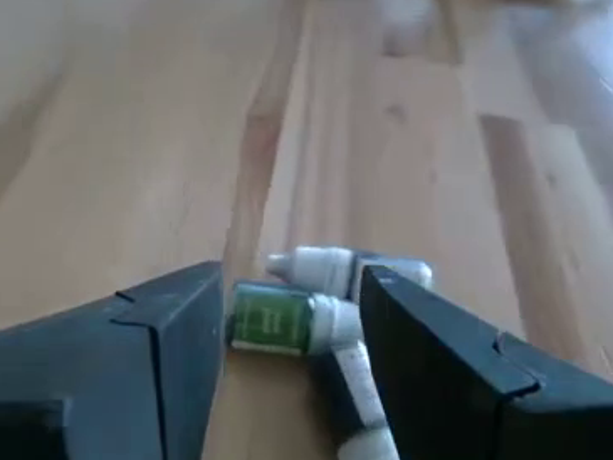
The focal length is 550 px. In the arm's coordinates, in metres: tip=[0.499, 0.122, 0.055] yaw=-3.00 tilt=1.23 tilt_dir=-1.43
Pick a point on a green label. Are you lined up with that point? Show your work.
Green label: pixel (272, 319)
Spot straight below the gripper: (284, 420)
Gap right in the picture: about -0.004 m
Gap up in the picture: about 0.023 m
Picture right, in the arm's axes = (cos(yaw), sin(yaw)) = (cos(-3.00), sin(-3.00)) = (-0.990, -0.141)
Picture up, in the arm's axes = (-sin(yaw), cos(yaw)) = (0.141, -0.990)
Move = gap right * picture right + gap up * picture up = -0.004 * (-0.990, -0.141) + 0.023 * (0.141, -0.990) = (0.007, -0.022) m
Goal = tip + move = (0.499, 0.122) + (0.007, -0.022) = (0.506, 0.100) m
Length of the move = sqrt(0.007^2 + (-0.022)^2) = 0.023 m
Lined up (within 0.02 m)? 0.023 >= 0.02, so no
